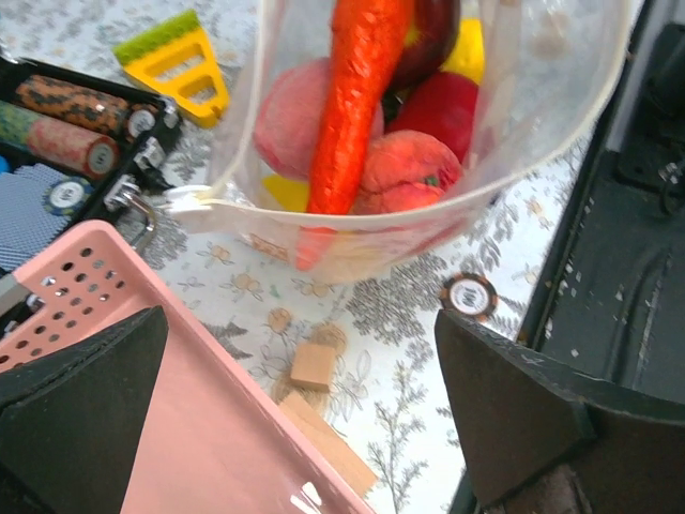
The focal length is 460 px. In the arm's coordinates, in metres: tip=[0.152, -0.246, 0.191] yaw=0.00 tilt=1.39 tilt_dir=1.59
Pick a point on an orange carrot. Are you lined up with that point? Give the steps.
Orange carrot: at (370, 21)
Spot straight below the gripper: (328, 421)
Error right in the image ≈ 0.032 m
Error up in the image ≈ 0.135 m
Image right, in the arm's axes = (cos(yaw), sin(yaw)) = (cos(0.00), sin(0.00)) = (1.000, 0.000)
Image up, in the arm's axes = (-sin(yaw), cos(yaw)) = (0.000, 1.000)
Move = error right × image right + error up × image up = 0.032 × (1.000, 0.000) + 0.135 × (0.000, 1.000) = (0.032, 0.135) m
New position = tip + move = (0.152, -0.246) + (0.032, 0.135) = (0.184, -0.111) m
Length of the move = √(0.032² + 0.135²) = 0.139 m
Lined up (within 0.02 m)? 0.139 ≥ 0.02, so no
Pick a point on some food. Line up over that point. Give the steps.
Food: at (411, 171)
Spot straight below the gripper: (328, 421)
Error right in the image ≈ 0.048 m
Error up in the image ≈ 0.084 m
Image right, in the arm's axes = (cos(yaw), sin(yaw)) = (cos(0.00), sin(0.00)) = (1.000, 0.000)
Image up, in the arm's axes = (-sin(yaw), cos(yaw)) = (0.000, 1.000)
Move = error right × image right + error up × image up = 0.048 × (1.000, 0.000) + 0.084 × (0.000, 1.000) = (0.048, 0.084) m
New position = tip + move = (0.152, -0.246) + (0.048, 0.084) = (0.200, -0.162) m
Length of the move = √(0.048² + 0.084²) = 0.097 m
Lined up already (within 0.02 m)? 0.097 ≥ 0.02, so no
